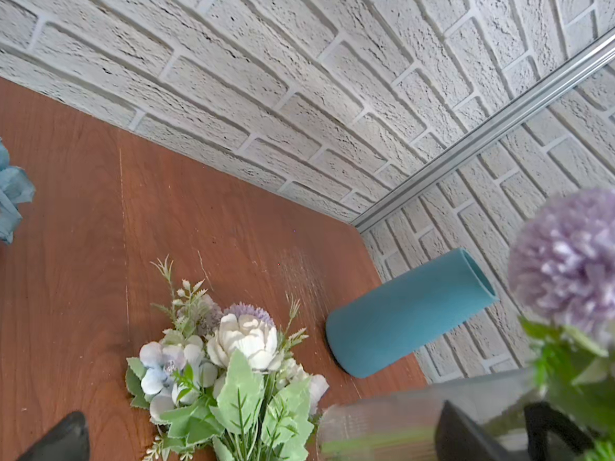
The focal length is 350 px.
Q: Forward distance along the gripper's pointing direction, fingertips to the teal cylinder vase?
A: 29.3 centimeters
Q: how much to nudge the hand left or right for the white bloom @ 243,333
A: left 1.3 centimeters
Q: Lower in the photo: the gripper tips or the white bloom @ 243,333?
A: the gripper tips
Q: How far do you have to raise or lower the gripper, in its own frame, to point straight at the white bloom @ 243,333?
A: down 10.3 centimeters
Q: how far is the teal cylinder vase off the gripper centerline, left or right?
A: right 18.4 centimeters
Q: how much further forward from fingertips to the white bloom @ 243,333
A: 14.5 centimeters
